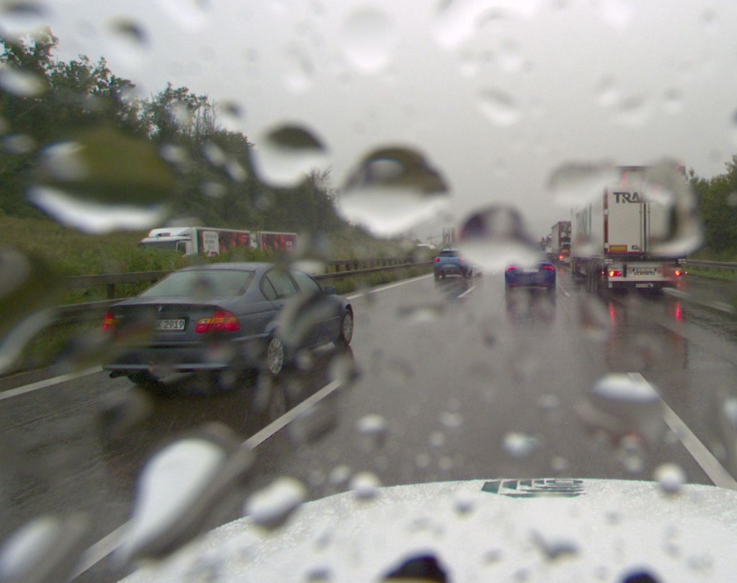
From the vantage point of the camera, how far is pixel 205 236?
42.1m

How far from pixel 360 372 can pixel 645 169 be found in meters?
13.7

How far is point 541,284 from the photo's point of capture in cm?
1969

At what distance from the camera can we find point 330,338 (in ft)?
32.2

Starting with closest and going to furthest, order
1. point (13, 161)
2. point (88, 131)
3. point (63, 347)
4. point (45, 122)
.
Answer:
point (63, 347) → point (13, 161) → point (45, 122) → point (88, 131)

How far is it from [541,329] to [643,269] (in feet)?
12.6

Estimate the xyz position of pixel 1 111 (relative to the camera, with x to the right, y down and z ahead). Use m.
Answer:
(-35.47, -18.42, 73.33)

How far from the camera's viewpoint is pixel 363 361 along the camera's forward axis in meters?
8.97

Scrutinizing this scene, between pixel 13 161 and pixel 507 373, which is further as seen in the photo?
pixel 13 161

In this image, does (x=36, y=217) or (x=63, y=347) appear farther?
(x=36, y=217)

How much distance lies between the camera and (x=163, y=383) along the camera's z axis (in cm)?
706

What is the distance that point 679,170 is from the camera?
57.1 ft

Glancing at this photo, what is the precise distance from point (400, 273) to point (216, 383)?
2616cm

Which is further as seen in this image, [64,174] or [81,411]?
[64,174]

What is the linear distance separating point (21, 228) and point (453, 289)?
36717 millimetres

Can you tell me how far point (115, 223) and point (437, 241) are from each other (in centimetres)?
3349

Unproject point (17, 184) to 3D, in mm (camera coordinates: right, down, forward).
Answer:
(-30023, -9864, 65267)

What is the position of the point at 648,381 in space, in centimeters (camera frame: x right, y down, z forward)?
(310, 100, 641)

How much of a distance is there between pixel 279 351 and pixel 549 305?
14.3 metres

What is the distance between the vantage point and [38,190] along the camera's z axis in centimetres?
7175

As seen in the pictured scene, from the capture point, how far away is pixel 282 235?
53.3m

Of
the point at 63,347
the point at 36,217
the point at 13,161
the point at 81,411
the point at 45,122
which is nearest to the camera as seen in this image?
the point at 81,411

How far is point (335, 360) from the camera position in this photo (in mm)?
9388
